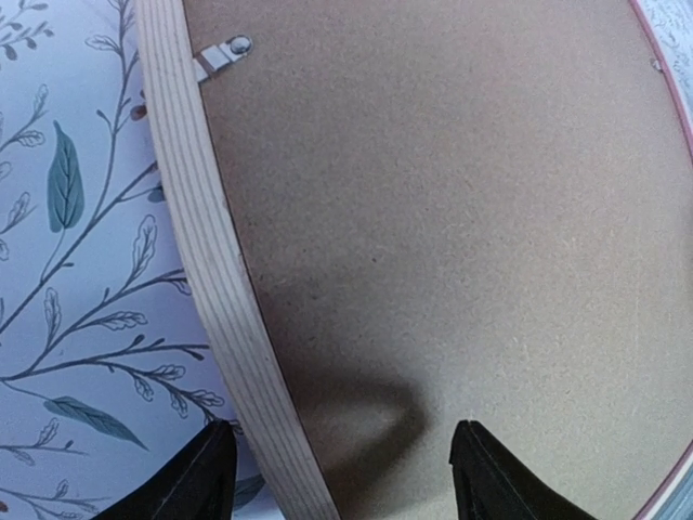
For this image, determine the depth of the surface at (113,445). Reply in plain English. Somewhere near 8.7 cm.
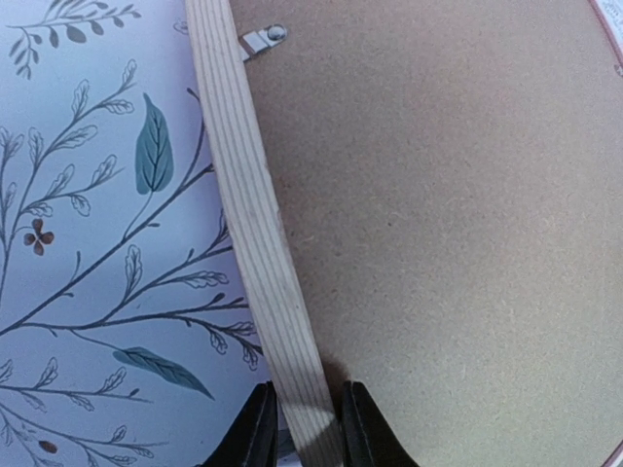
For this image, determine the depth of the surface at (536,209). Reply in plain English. Somewhere near 11.9 cm.
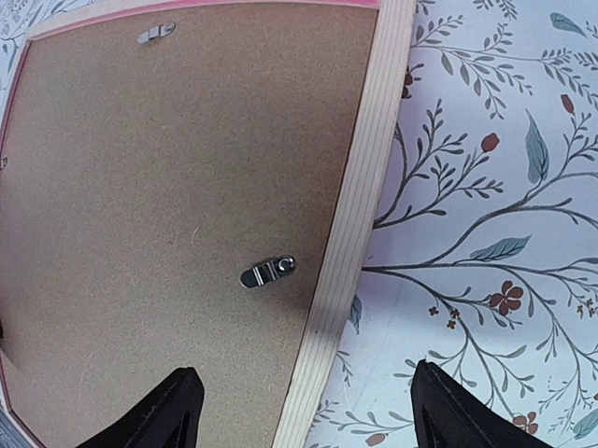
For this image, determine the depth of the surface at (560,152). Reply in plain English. Somewhere near 10.9 cm.
